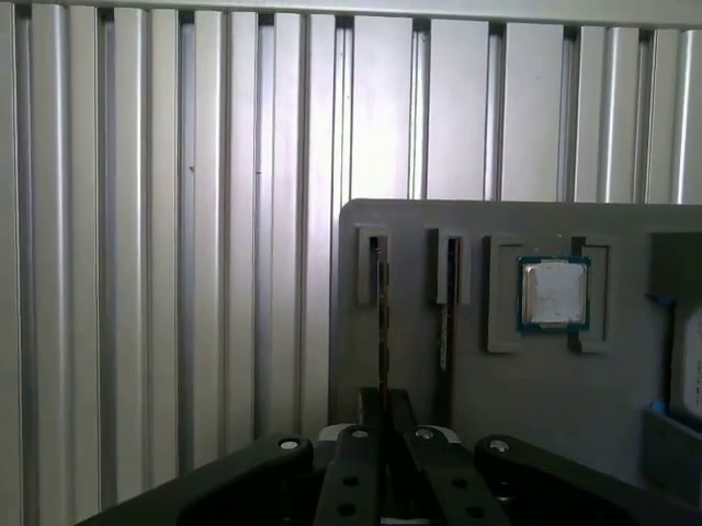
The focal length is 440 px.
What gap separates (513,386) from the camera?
22.0cm

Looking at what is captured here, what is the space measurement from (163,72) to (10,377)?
17.4 cm

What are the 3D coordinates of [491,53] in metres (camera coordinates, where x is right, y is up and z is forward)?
(0.072, 0.111, 0.222)

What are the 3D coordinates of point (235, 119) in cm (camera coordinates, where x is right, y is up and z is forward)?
(-5.9, 7.5, 21.8)

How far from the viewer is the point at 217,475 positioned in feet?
0.296

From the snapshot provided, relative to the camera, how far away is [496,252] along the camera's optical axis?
0.680 feet

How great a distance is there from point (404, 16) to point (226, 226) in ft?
0.458

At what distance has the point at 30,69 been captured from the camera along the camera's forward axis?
21.4cm

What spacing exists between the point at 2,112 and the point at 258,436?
207 mm

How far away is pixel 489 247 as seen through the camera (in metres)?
0.212

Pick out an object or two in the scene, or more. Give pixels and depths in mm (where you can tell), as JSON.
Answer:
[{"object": "ram", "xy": [381, 287]}, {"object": "grey fixture plate", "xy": [614, 429], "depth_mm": 223}, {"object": "processor chip", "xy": [554, 294], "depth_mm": 207}, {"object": "ribbed table", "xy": [166, 275], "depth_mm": 219}]

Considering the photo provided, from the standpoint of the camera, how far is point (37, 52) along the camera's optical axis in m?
0.212

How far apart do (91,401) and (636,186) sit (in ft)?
1.001

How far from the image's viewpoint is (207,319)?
221 mm

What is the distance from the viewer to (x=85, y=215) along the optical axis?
216 mm
